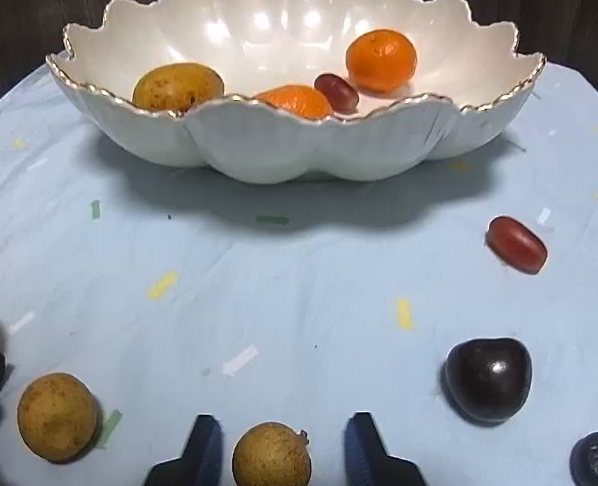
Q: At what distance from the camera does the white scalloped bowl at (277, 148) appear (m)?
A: I'd say 0.149 metres.
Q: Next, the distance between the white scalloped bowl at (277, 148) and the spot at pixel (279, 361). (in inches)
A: They're about 2.9 inches apart.
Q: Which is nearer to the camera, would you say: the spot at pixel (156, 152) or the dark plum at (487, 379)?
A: The dark plum at (487, 379).
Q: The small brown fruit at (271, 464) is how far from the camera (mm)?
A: 98 millimetres or so.
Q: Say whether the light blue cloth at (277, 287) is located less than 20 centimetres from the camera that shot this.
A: yes
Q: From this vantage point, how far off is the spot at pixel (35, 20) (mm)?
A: The spot at pixel (35, 20) sits about 397 millimetres away.
